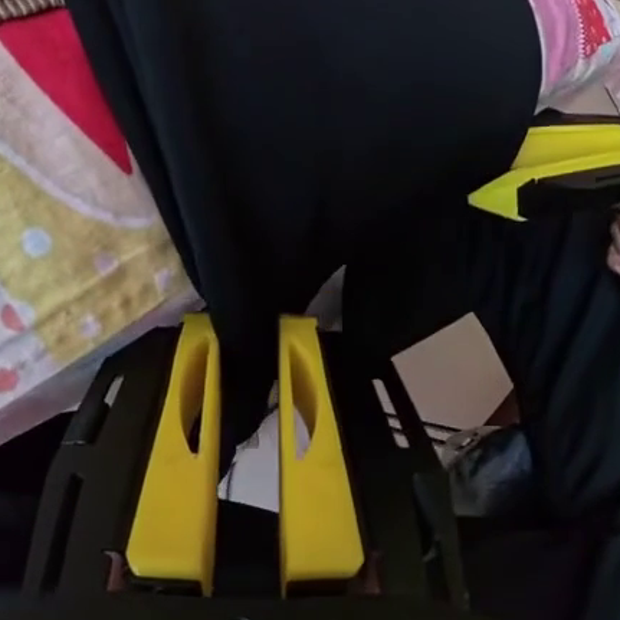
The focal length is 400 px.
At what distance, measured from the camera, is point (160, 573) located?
0.057 m

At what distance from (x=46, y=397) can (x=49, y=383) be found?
0.010 meters

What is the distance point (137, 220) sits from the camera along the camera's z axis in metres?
0.121

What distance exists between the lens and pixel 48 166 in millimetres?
100

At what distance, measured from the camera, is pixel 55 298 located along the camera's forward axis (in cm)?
11.1

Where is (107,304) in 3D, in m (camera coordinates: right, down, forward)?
(-0.066, -0.002, 0.122)

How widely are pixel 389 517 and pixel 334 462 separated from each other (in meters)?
0.016

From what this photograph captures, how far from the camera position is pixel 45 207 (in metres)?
0.102

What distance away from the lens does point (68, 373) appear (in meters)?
0.124

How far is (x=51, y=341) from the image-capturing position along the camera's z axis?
0.373 feet

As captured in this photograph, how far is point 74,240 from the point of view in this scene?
11.0 cm

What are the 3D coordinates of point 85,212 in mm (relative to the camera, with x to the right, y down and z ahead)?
(-68, -31, 110)

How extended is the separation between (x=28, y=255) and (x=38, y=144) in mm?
33

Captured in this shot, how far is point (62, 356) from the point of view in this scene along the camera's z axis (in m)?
0.117

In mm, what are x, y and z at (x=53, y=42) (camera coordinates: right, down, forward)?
(-77, -85, 95)

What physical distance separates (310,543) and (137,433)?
4.3 centimetres

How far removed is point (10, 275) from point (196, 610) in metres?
0.105
